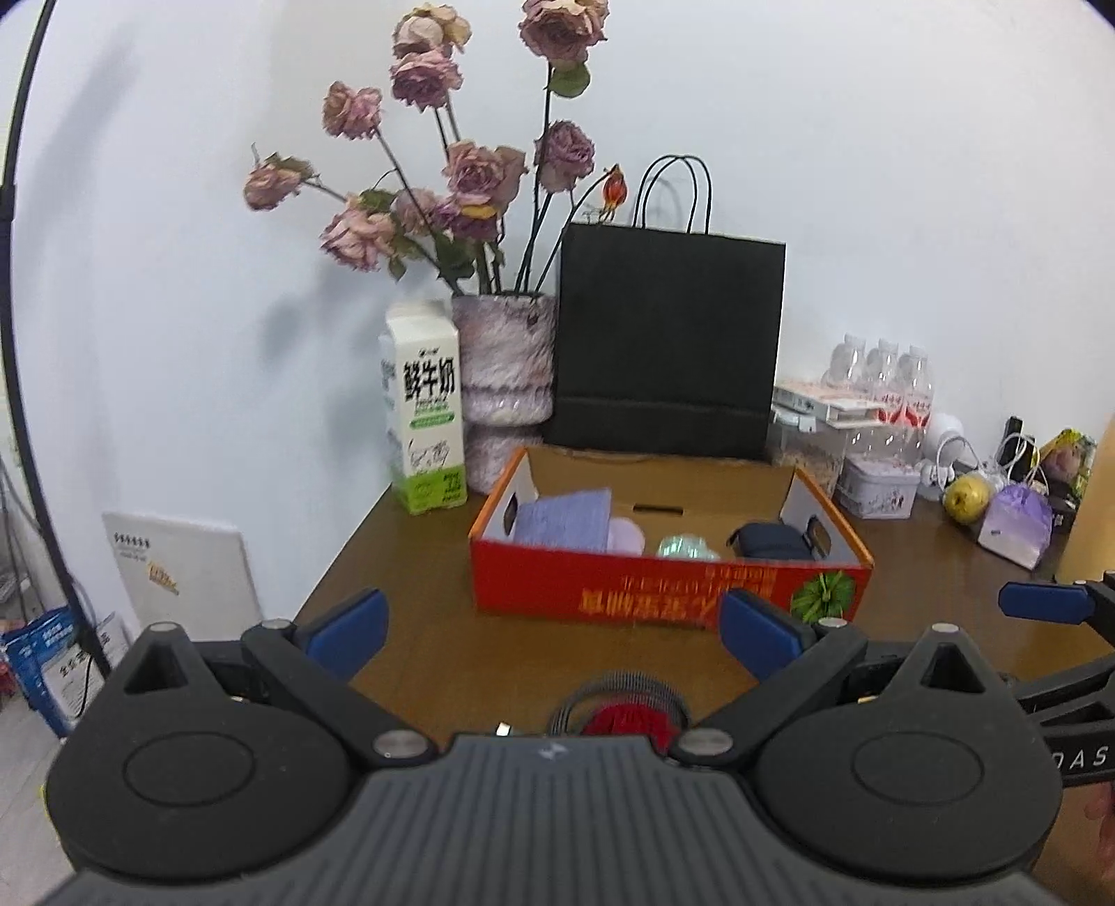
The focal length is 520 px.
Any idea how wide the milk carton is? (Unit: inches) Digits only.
3.0
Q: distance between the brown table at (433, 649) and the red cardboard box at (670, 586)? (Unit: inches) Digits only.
7.2
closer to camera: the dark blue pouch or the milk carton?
dark blue pouch
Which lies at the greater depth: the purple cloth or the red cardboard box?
purple cloth
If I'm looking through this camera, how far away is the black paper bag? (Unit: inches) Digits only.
21.7
